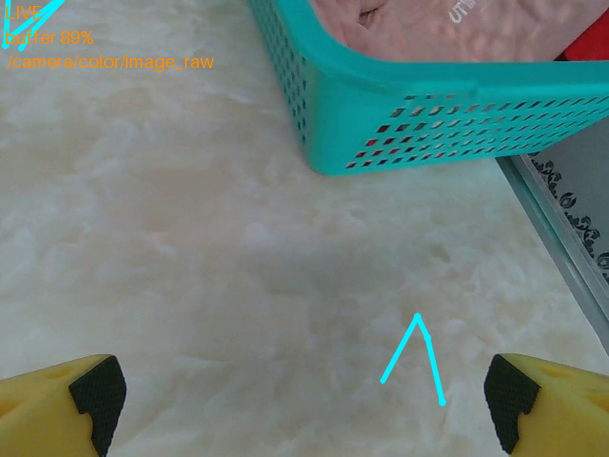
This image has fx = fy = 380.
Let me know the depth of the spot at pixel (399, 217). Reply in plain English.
It's 231 mm away.

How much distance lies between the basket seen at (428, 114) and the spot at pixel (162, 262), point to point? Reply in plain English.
That's roughly 148 mm.

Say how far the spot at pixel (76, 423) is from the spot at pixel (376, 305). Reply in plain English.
I get 150 mm.

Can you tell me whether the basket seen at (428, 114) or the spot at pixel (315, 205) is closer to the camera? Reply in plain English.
It looks like the basket seen at (428, 114) is nearer.

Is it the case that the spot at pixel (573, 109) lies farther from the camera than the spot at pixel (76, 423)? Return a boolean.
true

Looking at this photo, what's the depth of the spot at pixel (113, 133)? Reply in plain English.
219 mm.

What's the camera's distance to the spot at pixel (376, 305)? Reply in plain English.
Depth: 199 mm.

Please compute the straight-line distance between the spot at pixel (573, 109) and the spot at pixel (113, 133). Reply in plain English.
Approximately 266 mm.

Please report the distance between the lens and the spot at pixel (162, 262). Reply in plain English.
Its depth is about 187 mm.

